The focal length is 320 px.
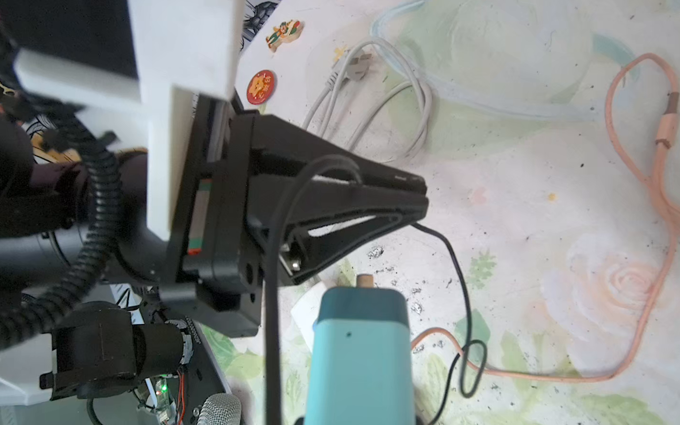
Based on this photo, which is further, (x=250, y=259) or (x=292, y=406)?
(x=292, y=406)

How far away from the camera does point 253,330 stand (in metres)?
0.149

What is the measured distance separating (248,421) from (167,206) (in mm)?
346

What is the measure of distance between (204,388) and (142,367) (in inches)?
2.96

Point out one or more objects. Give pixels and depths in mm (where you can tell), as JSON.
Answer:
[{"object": "teal plug", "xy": [357, 369], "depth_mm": 77}, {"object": "thin black cord", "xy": [460, 278]}]

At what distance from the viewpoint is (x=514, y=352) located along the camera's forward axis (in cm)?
25.7

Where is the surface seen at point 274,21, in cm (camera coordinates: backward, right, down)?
(-50.2, -9.3, -25.4)

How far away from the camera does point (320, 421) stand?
6.9 cm

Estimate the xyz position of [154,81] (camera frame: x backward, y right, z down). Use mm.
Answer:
(-80, -42, -27)

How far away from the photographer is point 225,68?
3.16 inches

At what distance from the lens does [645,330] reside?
0.222m

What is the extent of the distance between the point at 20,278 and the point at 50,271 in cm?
1.7

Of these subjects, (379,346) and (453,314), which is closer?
(379,346)

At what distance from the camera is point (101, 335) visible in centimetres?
33.6

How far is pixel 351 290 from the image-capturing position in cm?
9.4

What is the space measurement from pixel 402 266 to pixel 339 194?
0.208 m

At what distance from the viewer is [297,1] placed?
489 mm

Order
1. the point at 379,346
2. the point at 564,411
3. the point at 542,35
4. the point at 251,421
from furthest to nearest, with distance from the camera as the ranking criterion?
the point at 251,421 > the point at 542,35 > the point at 564,411 > the point at 379,346
